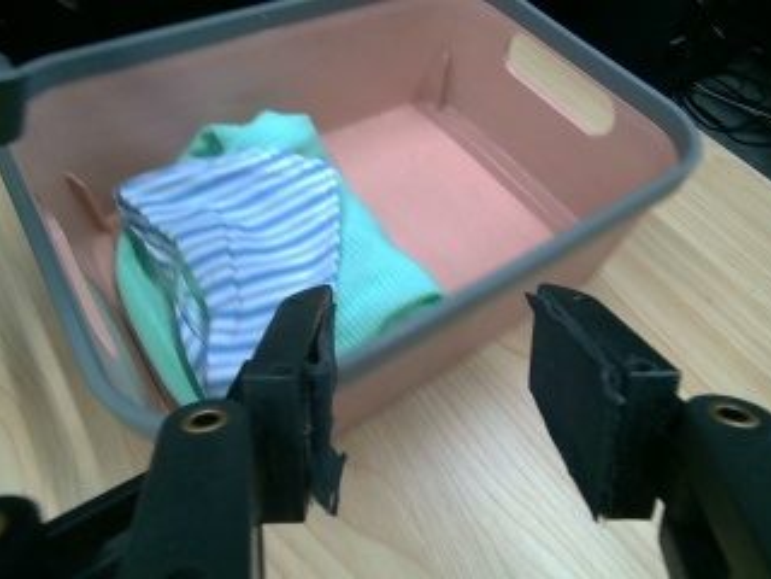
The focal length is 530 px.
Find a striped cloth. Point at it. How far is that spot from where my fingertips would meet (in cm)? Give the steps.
Where the fingertips would meet: pixel (430, 319), depth ≈ 11.2 cm
Striped cloth: pixel (232, 215), depth ≈ 26.5 cm
Forward = object depth - fingertip depth = 26.5 - 11.2 = 15.3 cm
Right of the fingertips ≈ -8.8 cm
Down from the fingertips ≈ -4.3 cm
Straight-line distance = sqrt(forward^2 + right^2 + down^2) = sqrt(15.3^2 + (-8.8)^2 + (-4.3)^2) = 18.2 cm
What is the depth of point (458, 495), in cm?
22.4
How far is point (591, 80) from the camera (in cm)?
27.6
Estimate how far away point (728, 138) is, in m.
1.49
